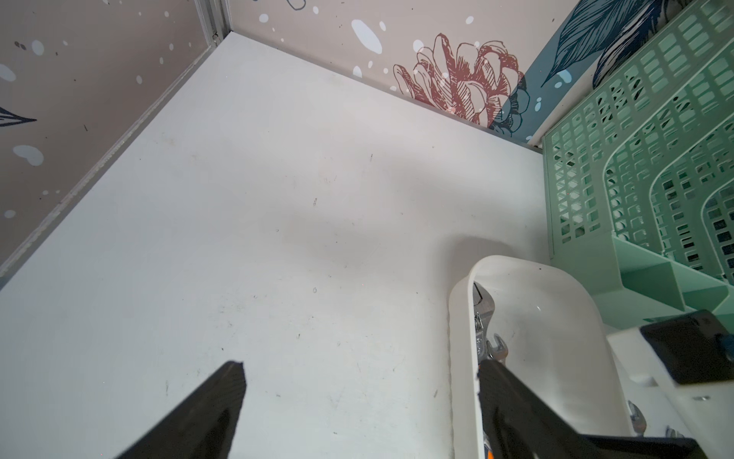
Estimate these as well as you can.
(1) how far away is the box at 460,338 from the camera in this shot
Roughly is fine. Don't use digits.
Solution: Twenty-seven centimetres.
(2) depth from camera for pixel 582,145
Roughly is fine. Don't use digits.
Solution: Forty-one centimetres.
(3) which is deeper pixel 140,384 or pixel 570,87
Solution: Pixel 570,87.
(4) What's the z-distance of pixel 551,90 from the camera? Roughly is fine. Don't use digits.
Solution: Forty-six centimetres.
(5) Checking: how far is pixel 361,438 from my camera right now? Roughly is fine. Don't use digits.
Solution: Twenty-five centimetres.
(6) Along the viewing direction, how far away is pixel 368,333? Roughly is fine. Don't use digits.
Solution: Twenty-nine centimetres.
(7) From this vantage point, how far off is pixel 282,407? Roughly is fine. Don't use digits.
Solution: Twenty-five centimetres.
